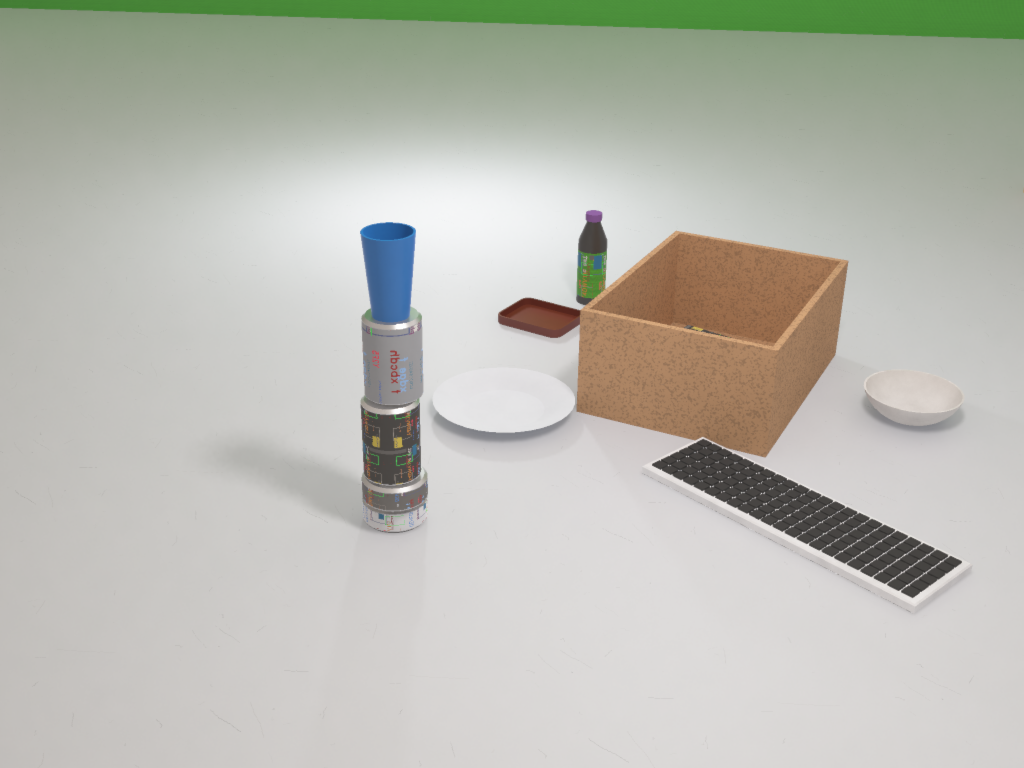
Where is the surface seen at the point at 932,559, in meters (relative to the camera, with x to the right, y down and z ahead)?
(0.521, 0.217, 1.564)

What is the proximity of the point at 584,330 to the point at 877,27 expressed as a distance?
327.5 centimetres

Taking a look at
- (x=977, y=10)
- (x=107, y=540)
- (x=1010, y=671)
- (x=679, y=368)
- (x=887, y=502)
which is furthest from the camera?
(x=977, y=10)

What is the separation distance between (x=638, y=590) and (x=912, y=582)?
32.9cm

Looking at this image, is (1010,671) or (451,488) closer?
(1010,671)

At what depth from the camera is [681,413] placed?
1858 millimetres

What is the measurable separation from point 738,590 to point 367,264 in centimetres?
59.4

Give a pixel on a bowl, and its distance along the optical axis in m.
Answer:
(913, 396), 1.981 m

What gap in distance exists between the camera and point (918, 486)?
175.5 cm

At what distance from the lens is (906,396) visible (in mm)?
1982

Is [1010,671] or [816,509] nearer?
[1010,671]

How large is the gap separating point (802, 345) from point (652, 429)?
0.256m

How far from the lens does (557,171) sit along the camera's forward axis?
10.077 feet

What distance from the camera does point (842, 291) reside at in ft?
6.812

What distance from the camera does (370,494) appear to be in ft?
5.280

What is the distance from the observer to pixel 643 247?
2601 millimetres

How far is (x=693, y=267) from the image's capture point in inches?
86.14

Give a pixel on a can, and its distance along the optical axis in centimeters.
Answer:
(393,359), 152.8 centimeters

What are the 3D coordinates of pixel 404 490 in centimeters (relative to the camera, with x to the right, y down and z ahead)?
(-13.6, 13.5, 159.9)
